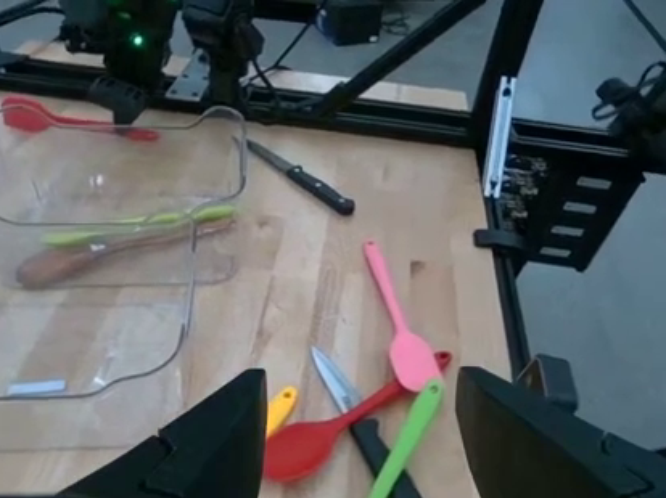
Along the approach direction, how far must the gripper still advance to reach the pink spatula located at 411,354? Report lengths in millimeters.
approximately 307 millimeters
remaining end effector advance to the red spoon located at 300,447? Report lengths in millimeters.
approximately 229 millimeters
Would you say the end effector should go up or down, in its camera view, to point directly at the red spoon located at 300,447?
down
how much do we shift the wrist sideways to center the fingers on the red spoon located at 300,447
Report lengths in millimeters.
18 millimeters to the left
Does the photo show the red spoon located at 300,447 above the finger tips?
no
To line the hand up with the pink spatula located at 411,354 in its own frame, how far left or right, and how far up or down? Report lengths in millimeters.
76 millimeters to the right, 145 millimeters down
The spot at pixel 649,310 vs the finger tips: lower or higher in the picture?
higher
